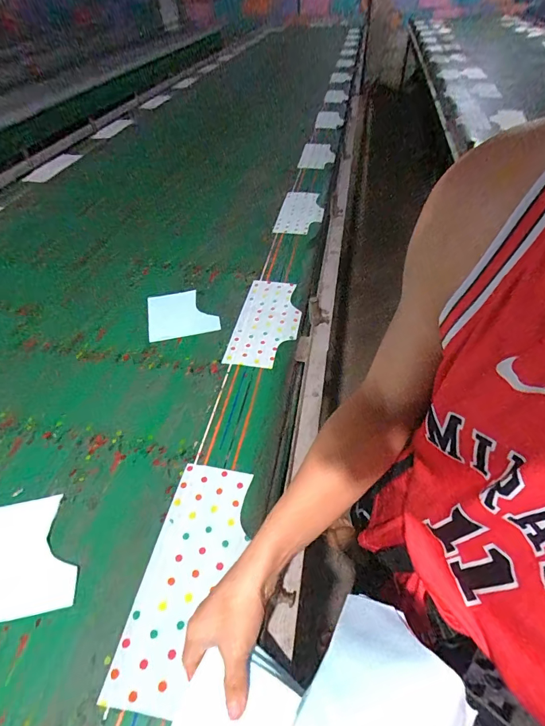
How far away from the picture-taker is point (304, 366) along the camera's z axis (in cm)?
73.8

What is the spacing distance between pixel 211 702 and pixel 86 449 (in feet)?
1.282

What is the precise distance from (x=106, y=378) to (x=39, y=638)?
1.331 feet

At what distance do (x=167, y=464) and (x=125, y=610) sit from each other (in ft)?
0.653

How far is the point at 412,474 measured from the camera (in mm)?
485

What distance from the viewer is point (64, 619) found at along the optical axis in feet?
1.491

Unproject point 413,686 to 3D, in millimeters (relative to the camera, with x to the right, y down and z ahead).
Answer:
(101, 232, 266)

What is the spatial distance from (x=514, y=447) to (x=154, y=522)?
1.535 feet

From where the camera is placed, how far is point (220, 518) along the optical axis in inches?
20.99

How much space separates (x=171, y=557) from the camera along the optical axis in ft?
1.632

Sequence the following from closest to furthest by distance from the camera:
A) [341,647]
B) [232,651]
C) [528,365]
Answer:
[528,365] < [341,647] < [232,651]

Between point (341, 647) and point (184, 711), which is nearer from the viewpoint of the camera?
point (341, 647)

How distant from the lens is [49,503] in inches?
21.69

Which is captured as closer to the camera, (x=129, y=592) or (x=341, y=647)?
(x=341, y=647)

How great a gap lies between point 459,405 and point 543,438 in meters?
0.065

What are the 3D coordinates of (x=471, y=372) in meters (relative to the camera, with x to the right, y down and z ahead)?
(0.144, 0.007, 0.269)

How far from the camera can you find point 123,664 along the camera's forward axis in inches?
16.63

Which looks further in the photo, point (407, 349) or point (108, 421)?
point (108, 421)

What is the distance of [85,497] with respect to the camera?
558 mm

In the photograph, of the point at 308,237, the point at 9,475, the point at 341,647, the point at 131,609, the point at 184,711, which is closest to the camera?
the point at 341,647

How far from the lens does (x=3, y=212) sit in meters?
1.267

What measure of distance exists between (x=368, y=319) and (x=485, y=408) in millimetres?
563

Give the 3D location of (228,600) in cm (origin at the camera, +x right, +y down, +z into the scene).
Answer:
(-4.3, 23.2, 36.3)
